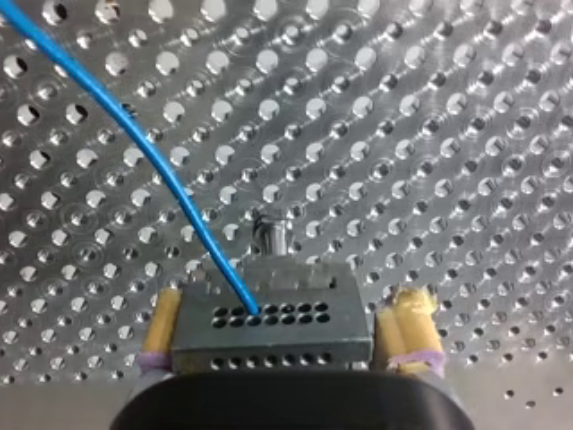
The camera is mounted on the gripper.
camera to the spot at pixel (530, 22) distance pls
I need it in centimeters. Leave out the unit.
21.4
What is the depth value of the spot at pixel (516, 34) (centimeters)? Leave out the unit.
21.7
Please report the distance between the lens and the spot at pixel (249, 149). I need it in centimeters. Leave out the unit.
23.7
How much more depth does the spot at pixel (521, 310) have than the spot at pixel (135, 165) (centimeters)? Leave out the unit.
4.8
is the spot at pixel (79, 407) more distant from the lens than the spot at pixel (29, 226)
yes
